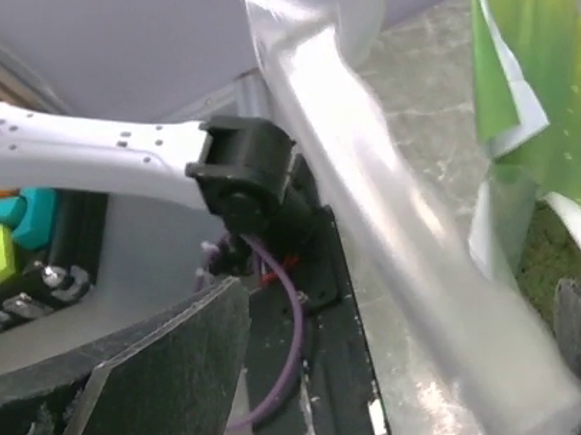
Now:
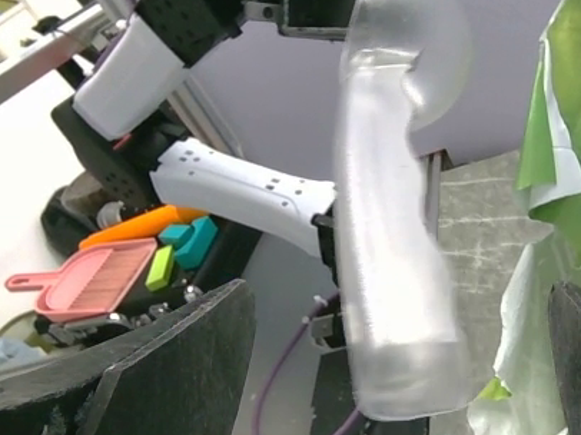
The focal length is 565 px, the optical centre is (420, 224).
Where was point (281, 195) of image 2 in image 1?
[138, 150]
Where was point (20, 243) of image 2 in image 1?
out of view
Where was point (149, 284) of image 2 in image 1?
out of view
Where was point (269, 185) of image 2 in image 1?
[120, 141]
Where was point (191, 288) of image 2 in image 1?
[49, 269]
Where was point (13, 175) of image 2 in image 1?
out of view
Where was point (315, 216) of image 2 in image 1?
[189, 167]
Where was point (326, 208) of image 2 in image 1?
[199, 153]
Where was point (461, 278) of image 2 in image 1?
hidden
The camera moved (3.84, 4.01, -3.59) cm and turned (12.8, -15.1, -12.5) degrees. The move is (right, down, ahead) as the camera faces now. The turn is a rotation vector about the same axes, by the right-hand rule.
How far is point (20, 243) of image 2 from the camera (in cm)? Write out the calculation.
Same point in image 1: out of view, so can't triangulate
Estimated depth ≈ 228.7 cm
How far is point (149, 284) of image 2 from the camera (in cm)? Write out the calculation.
Same point in image 1: out of view, so can't triangulate
Estimated depth ≈ 71.9 cm
